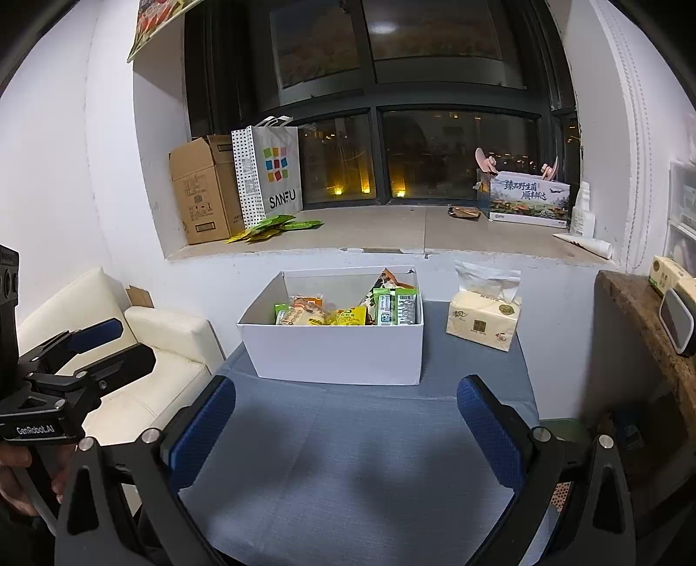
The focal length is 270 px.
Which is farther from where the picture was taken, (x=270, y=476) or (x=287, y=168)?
(x=287, y=168)

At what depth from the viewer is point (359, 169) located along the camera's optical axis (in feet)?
3.38

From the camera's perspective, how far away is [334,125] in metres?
0.96

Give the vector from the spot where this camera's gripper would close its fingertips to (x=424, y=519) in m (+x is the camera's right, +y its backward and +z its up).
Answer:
(0.091, -0.087, -0.209)

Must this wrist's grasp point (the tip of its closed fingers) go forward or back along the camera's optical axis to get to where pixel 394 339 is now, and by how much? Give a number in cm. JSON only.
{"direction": "forward", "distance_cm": 23.1}

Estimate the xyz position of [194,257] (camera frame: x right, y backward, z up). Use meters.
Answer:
(-0.497, -0.792, 0.145)

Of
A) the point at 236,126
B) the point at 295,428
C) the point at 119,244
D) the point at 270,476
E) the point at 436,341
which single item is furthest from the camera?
the point at 236,126

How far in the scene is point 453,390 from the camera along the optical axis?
379 mm

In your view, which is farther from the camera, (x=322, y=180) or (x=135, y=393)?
(x=322, y=180)

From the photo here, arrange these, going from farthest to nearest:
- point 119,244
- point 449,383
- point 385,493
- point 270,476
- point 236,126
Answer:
point 236,126
point 119,244
point 449,383
point 270,476
point 385,493

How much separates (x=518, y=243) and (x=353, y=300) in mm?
438

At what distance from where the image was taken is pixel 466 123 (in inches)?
31.07

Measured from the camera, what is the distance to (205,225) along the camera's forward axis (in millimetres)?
880

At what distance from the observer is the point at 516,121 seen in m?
0.71

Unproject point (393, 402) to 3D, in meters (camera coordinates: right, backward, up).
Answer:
(0.077, -0.381, -0.152)

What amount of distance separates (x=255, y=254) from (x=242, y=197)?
34.7cm

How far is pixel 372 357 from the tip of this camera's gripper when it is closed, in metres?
0.26

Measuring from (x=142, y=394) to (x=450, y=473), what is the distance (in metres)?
1.02

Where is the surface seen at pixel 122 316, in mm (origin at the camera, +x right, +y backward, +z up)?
(-1107, -1009, -77)

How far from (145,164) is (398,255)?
927 millimetres

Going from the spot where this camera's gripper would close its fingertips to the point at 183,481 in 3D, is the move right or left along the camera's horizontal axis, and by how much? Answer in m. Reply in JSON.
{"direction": "left", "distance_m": 0.051}

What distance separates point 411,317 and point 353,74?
3.334ft

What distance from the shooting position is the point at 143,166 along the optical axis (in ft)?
2.21

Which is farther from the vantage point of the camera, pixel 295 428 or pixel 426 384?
pixel 426 384

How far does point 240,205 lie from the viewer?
2.980 feet

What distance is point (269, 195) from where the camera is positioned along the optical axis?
92.3 cm

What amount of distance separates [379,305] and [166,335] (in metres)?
0.93
